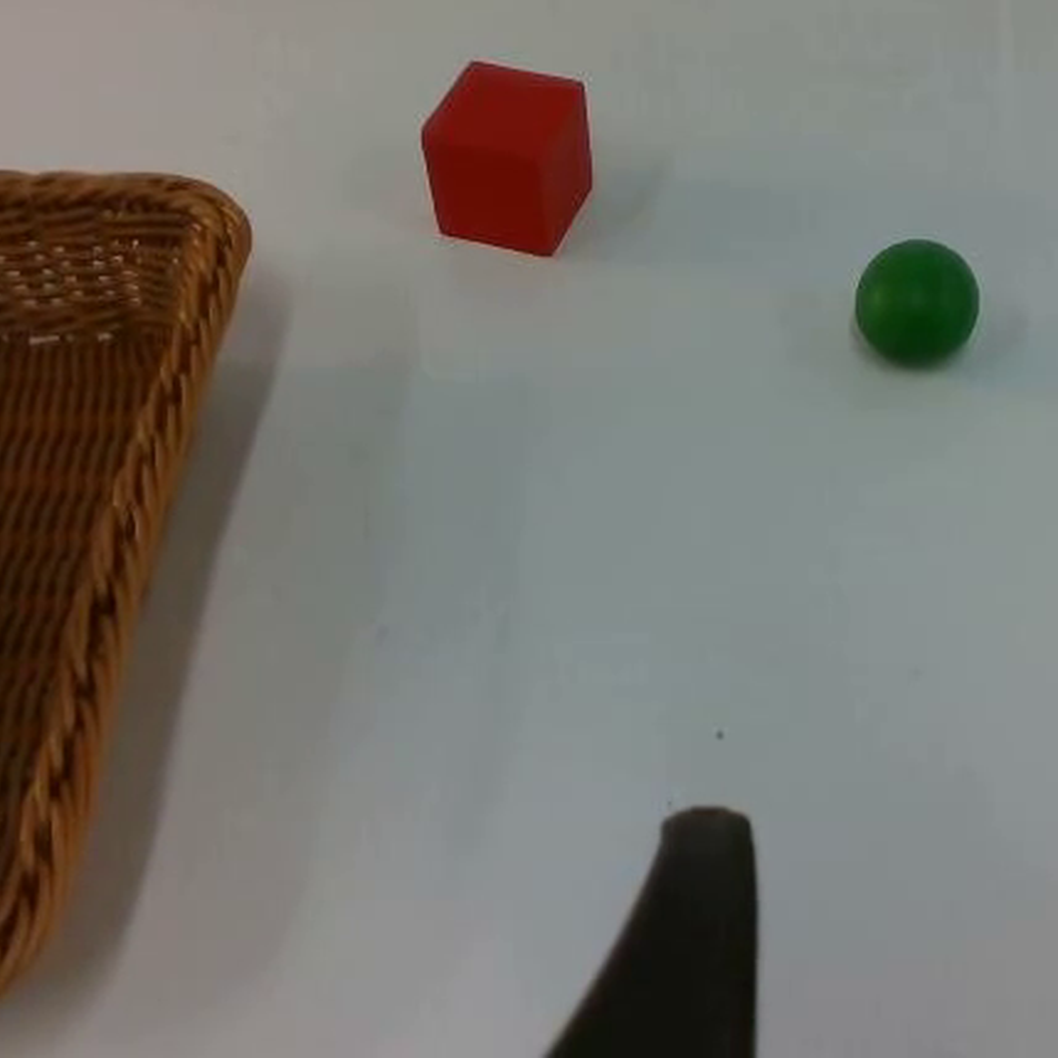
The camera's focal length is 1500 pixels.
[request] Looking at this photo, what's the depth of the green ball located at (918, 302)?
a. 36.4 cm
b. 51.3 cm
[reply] b
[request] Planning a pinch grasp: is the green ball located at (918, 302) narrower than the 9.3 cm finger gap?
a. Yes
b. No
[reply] a
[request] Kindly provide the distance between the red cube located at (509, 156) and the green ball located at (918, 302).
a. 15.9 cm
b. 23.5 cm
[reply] a
